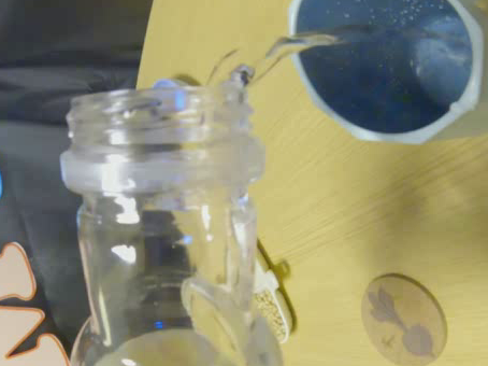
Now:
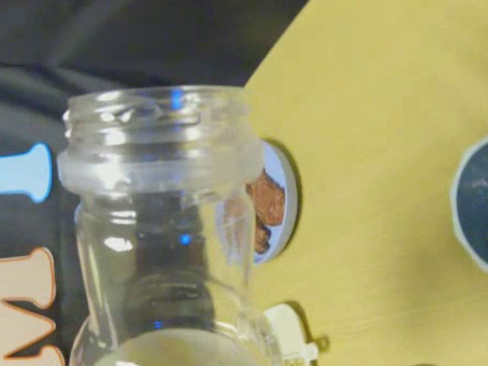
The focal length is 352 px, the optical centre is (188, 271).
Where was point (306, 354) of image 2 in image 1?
[269, 284]
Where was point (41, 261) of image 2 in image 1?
[14, 255]
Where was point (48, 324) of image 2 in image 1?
[38, 314]
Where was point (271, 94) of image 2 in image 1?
[167, 34]
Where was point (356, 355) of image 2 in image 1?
[317, 276]
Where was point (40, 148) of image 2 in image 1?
out of view
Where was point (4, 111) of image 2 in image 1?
out of view
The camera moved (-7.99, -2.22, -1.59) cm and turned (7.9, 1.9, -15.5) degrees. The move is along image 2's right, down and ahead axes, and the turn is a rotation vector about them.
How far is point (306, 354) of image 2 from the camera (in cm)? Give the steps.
Same point in image 1: (269, 284)
Lens distortion: too large to triangulate
Estimated depth ≈ 41.0 cm
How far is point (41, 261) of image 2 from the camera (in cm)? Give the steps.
Same point in image 1: (14, 255)
Lens distortion: too large to triangulate
Estimated depth ≈ 70.8 cm
